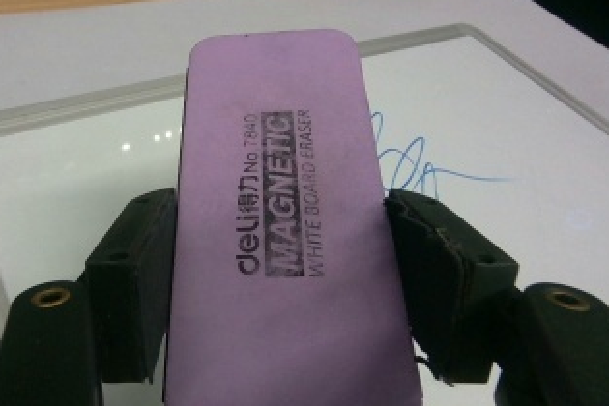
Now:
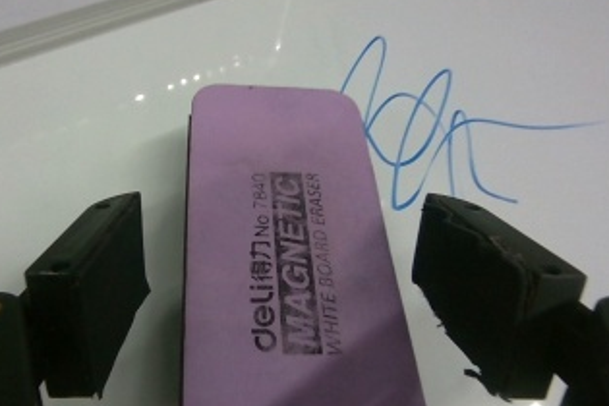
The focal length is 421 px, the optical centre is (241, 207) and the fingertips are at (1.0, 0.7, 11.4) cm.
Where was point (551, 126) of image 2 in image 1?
[487, 178]
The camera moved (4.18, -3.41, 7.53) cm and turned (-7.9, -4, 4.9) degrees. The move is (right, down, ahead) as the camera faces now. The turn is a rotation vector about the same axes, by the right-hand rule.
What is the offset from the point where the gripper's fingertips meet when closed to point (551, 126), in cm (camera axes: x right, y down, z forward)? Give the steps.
In image 1: (487, 178)
Lens distortion: small
Without the rotation = (487, 178) rotated by (7.9, 4, -4.9) degrees = (528, 92)
Disparity in y = 92 - 126 = -34 px
Pixels from centre = 92 - 207 = -115 px
Depth = (focal length * move down - pixels from centre * move ahead) / disparity = (421 * (-3.41) - (-115) * 7.53) / (-34) = (-1435.61 - (-865.95)) / (-34) = -569.66 / (-34) = 16.8 cm
Right of the camera ~ 12.5 cm
Down from the camera ~ -3.3 cm
From the fingertips = (right, down, depth) - fingertips = (12.5, -3.3, 16.8) - (1.0, 0.7, 11.4) = (11.5, -4.0, 5.4) cm
Would the fingertips close on that exact spot? no
